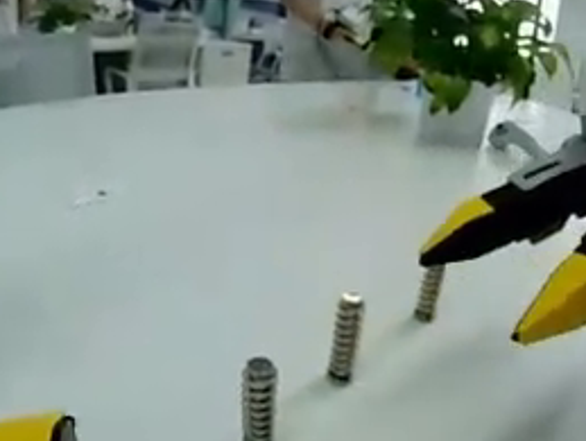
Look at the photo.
measured depth of the surface at (x=406, y=329) (cm): 32.1
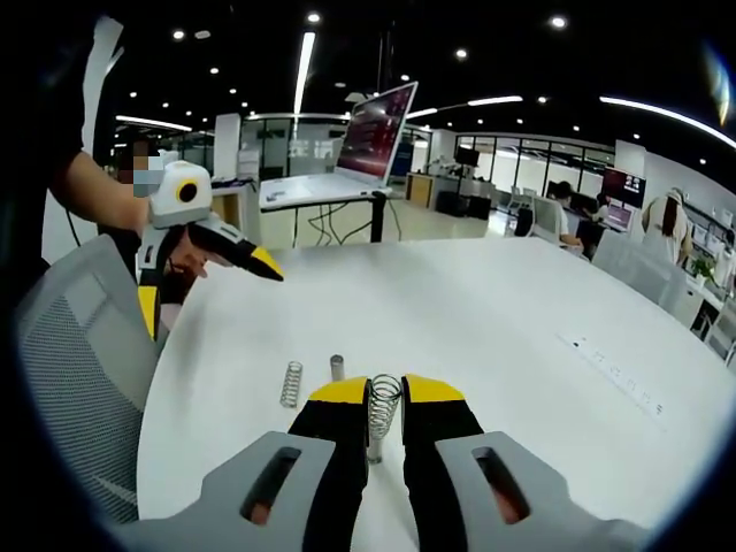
measured depth of the surface at (x=520, y=361) (cm): 26.7
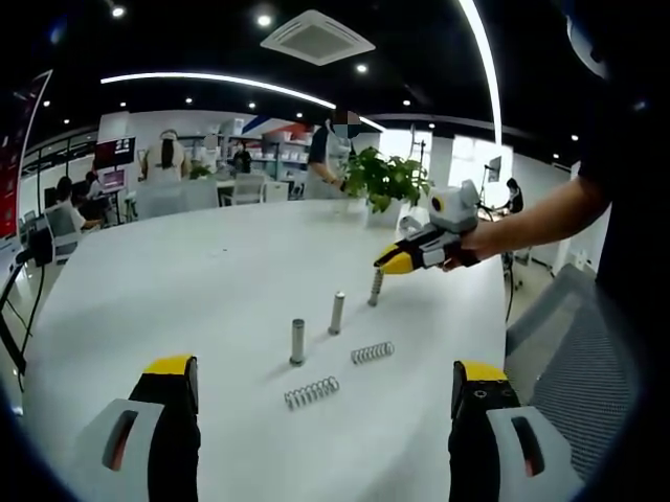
measured depth of the surface at (x=192, y=149) (cm): 329.1
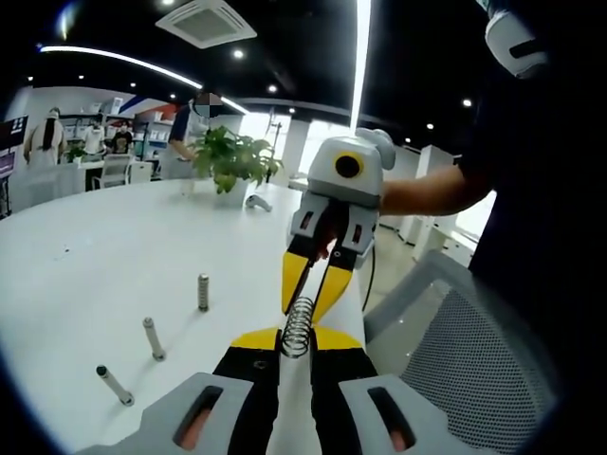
measured depth of the surface at (x=259, y=120) (cm): 459.5
